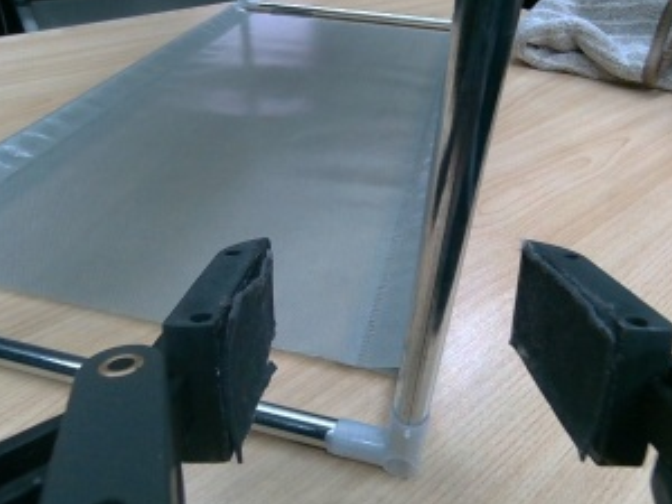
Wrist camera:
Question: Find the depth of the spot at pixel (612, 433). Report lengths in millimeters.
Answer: I'd say 72 mm.

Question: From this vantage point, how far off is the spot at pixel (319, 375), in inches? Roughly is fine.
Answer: Close to 7 in.

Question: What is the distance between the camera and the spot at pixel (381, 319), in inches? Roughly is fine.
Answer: 8 in from the camera.

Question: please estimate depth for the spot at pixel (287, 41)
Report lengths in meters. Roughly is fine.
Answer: Looks like 0.47 m.

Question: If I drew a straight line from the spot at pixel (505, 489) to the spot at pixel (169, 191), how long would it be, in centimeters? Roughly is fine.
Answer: They're about 22 cm apart.

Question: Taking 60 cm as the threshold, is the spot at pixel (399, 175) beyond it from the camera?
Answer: No

